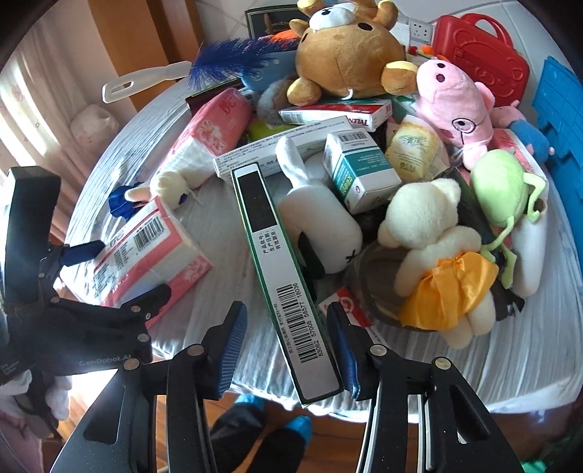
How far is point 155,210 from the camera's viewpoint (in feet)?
0.565

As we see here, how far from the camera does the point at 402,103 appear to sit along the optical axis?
184 millimetres

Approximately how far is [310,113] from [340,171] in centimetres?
8.7

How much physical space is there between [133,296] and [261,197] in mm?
130

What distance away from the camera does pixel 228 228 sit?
214mm

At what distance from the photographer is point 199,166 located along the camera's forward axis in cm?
20.8

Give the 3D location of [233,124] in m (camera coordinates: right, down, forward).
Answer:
(-0.060, -0.138, 0.219)

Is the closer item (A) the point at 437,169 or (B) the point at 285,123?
(A) the point at 437,169

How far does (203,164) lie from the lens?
0.672 feet

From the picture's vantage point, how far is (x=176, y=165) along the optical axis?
0.207m

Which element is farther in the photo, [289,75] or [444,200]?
[289,75]

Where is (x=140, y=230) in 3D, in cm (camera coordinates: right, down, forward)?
(-12.8, -1.5, 16.5)

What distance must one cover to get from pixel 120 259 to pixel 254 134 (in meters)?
0.189

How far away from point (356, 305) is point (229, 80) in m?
0.391

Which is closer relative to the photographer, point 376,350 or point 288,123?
point 376,350

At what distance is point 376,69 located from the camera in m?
0.146

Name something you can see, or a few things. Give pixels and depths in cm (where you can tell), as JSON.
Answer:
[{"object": "red case", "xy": [481, 55]}, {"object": "pack", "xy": [146, 255], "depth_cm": 15.5}]

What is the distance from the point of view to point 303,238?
0.480ft
